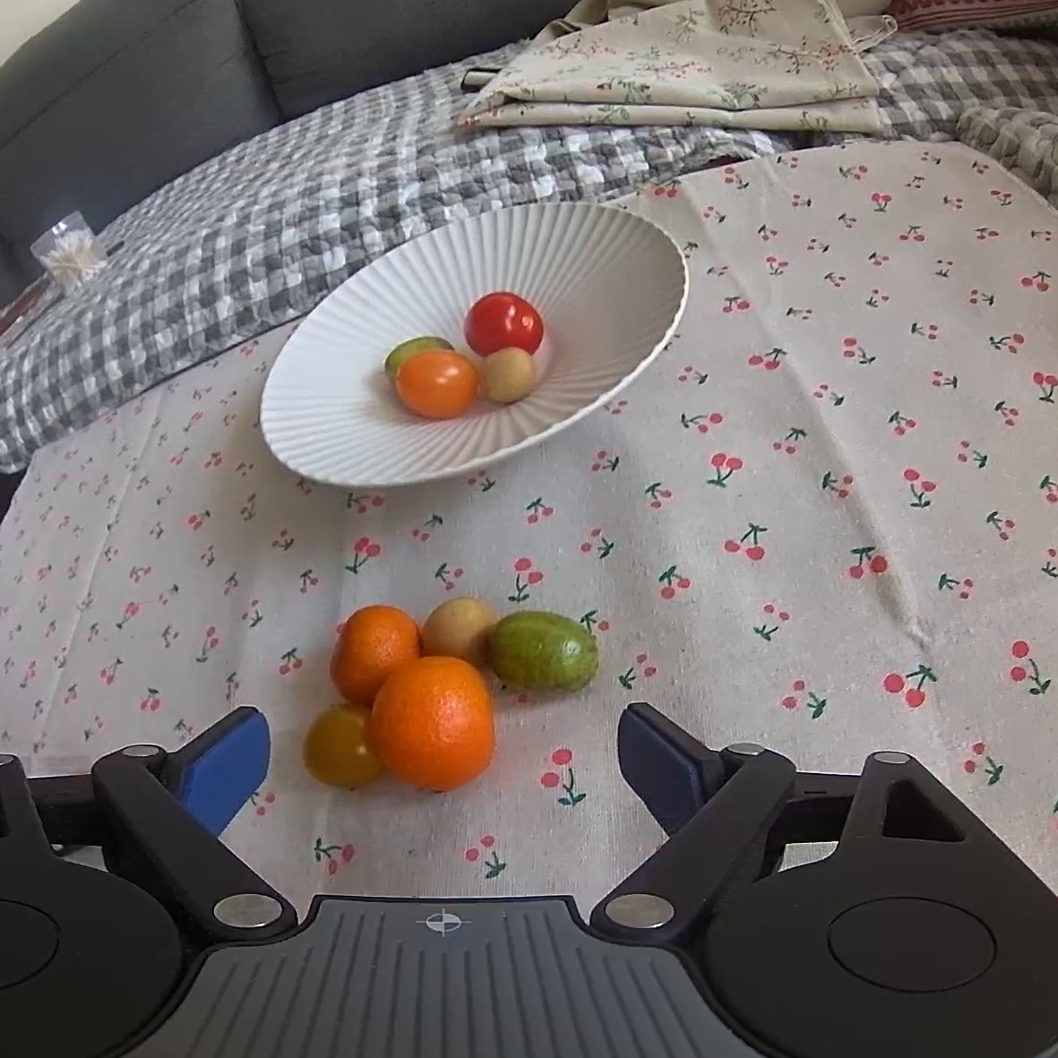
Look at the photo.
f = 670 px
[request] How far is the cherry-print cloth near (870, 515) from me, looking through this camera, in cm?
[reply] ~19.8 cm.
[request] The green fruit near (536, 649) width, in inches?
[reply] ~1.3 in.
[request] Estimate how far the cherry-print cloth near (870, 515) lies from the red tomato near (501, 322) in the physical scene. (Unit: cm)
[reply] ~18.1 cm.
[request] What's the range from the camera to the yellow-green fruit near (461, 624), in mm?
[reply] ~219 mm.
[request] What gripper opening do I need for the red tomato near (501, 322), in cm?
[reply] ~3.6 cm.
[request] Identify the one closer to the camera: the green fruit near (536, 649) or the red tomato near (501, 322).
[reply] The green fruit.
